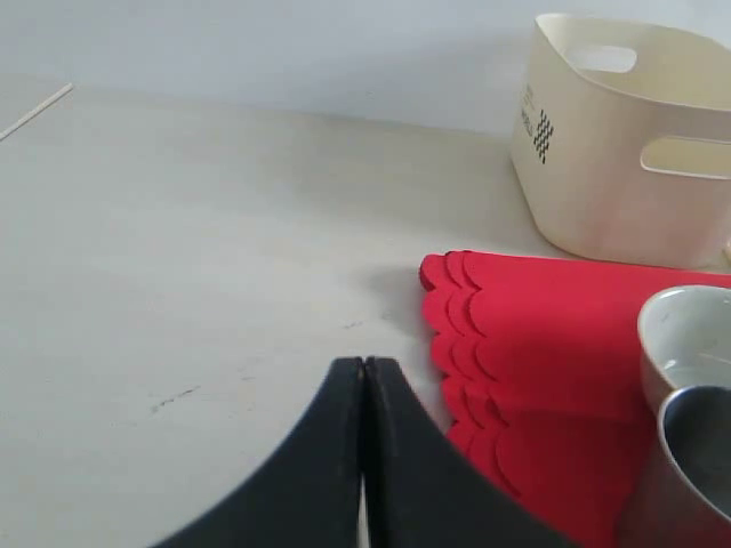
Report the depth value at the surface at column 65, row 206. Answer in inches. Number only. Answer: 18.4
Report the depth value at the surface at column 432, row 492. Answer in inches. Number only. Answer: 2.8
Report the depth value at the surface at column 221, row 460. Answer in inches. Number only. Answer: 11.5
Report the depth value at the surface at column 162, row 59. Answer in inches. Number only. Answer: 25.5
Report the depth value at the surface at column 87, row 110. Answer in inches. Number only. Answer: 24.3
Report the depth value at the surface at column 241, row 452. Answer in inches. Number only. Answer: 11.7
